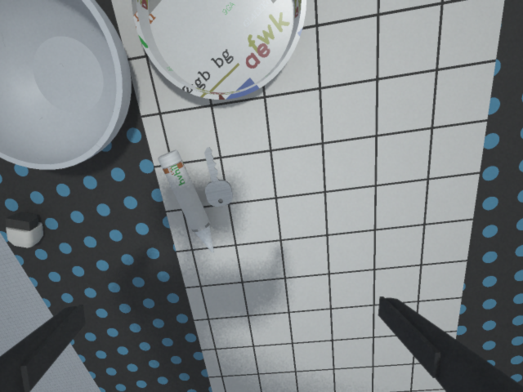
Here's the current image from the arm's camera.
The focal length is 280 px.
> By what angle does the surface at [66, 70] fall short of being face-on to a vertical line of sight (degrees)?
0 deg
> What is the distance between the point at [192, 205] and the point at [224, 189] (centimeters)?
2.9 cm
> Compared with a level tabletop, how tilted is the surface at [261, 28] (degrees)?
0 deg
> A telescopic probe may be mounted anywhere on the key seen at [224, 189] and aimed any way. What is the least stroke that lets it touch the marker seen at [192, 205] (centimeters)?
0.5 cm
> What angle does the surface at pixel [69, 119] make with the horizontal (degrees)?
30 deg
